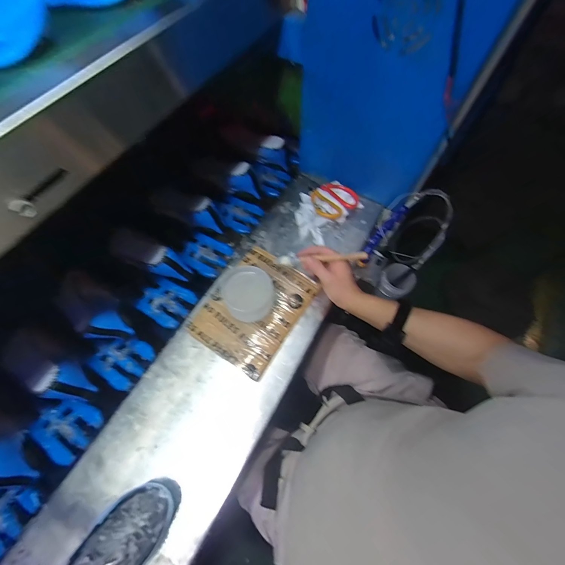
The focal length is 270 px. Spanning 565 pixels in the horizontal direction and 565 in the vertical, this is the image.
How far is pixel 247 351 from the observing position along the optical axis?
20.20 inches

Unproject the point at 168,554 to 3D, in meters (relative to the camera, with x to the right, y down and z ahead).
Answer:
(-0.169, 0.404, 0.404)

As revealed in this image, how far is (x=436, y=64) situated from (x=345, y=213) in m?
0.311

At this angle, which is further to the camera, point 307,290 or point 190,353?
point 307,290

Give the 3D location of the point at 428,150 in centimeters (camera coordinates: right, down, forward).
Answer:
(28.6, -25.7, 53.1)

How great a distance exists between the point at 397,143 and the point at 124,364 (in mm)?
717

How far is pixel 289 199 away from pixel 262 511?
2.303 ft

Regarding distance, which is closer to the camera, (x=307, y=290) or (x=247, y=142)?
(x=307, y=290)

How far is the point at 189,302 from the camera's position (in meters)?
0.615

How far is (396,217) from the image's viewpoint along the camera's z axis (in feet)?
1.842

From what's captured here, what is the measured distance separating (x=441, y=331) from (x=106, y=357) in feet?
2.080

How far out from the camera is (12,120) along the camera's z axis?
0.226 meters

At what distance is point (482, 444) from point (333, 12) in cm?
63.0

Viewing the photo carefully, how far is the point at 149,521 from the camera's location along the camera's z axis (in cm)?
41.0

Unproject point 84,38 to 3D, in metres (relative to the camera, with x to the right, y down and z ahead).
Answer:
(-0.215, -0.265, 0.296)

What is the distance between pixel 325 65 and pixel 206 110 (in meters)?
0.336

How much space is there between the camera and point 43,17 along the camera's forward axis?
0.255m

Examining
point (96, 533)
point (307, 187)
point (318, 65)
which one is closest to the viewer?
point (96, 533)

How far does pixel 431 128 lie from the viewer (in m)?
0.491

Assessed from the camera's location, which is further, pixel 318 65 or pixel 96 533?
pixel 318 65

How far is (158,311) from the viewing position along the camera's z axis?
0.601 m

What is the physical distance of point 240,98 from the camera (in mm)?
685

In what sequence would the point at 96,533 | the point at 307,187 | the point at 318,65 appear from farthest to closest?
the point at 307,187
the point at 318,65
the point at 96,533
